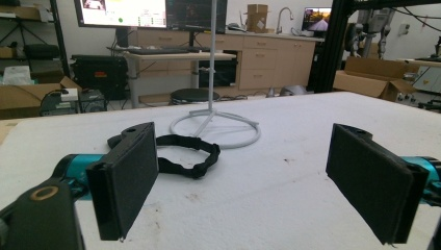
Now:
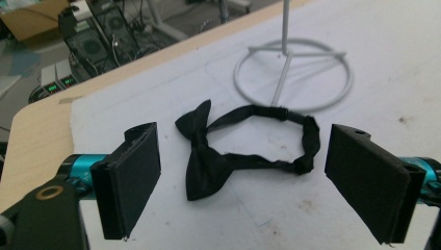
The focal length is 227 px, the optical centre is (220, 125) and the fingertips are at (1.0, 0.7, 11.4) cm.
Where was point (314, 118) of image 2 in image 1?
[219, 145]
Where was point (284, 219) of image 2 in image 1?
[169, 203]
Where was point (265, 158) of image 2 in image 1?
[170, 161]
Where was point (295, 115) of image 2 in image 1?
[205, 143]
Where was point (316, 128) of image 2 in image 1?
[218, 150]
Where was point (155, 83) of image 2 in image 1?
[104, 120]
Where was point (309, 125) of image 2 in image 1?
[213, 149]
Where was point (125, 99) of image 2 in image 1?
[72, 125]
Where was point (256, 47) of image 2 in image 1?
[194, 110]
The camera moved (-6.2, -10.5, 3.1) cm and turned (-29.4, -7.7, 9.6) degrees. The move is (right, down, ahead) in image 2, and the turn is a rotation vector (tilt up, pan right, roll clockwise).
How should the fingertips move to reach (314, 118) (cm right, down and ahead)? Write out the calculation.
Match in image 1: (219, 145)
Lens distortion: small
With the camera's turn undone = (219, 145) rotated by (29.4, 7.7, -9.6) degrees = (245, 19)
Parallax in y = 19 - 118 = -99 px
Pixels from centre = 19 - 125 = -106 px
Depth = (focal length * move down - pixels from centre * move ahead) / parallax = (227 * (-10.5) - (-106) * 3.1) / (-99) = (-2383.5 - (-328.6)) / (-99) = -2054.9 / (-99) = 20.8 cm
Right of the camera = (x - centre x) * depth / focal length = (314 - 220) * 20.8 / 227 = 8.6 cm
Down from the camera = (y - centre y) * depth / focal length = (118 - 125) * 20.8 / 227 = -0.6 cm
From the fingertips = (right, down, depth) - fingertips = (8.6, -0.6, 20.8) - (1.0, 0.7, 11.4) = (7.6, -1.3, 9.4) cm
Would closing now pinch that exact spot? no
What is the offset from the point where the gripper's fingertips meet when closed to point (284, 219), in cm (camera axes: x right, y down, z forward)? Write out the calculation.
Match in image 1: (169, 203)
Lens distortion: small
With the camera's turn undone = (169, 203) rotated by (29.4, 7.7, -9.6) degrees = (206, 88)
Parallax in y = 88 - 219 = -131 px
Pixels from centre = 88 - 125 = -37 px
Depth = (focal length * move down - pixels from centre * move ahead) / parallax = (227 * (-10.5) - (-37) * 3.1) / (-131) = (-2383.5 - (-114.7)) / (-131) = -2268.8 / (-131) = 17.3 cm
Right of the camera = (x - centre x) * depth / focal length = (284 - 220) * 17.3 / 227 = 4.9 cm
Down from the camera = (y - centre y) * depth / focal length = (219 - 125) * 17.3 / 227 = 7.2 cm
From the fingertips = (right, down, depth) - fingertips = (4.9, 7.2, 17.3) - (1.0, 0.7, 11.4) = (3.9, 6.5, 5.9) cm
Would closing now pinch that exact spot? no
